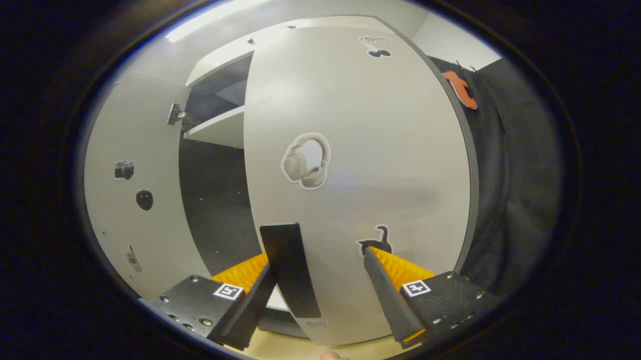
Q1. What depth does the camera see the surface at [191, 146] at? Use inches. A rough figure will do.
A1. roughly 11 inches

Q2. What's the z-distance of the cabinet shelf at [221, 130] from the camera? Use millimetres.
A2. roughly 293 millimetres

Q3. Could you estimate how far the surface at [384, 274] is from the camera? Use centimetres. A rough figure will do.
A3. roughly 9 centimetres

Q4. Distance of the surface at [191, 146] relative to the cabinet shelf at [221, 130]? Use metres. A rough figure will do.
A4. roughly 0.09 metres

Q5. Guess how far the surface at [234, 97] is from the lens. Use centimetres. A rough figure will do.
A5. roughly 39 centimetres

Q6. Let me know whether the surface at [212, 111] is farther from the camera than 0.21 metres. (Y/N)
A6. Y

